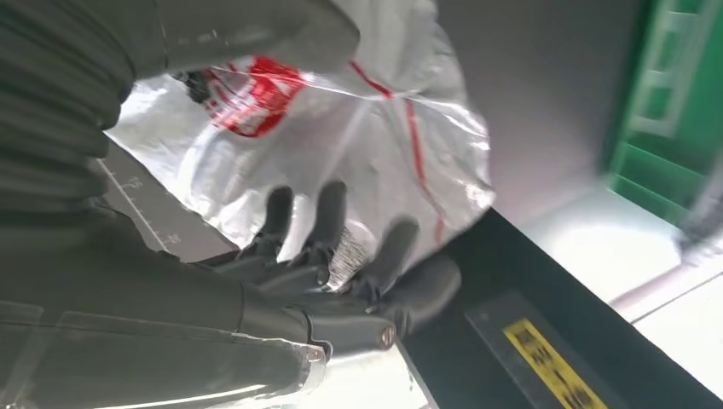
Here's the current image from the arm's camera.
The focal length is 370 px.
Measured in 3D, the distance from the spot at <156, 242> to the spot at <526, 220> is 0.342 m.
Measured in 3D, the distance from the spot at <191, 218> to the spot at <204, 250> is 0.027 m.
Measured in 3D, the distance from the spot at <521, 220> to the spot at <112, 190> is 0.355 m.
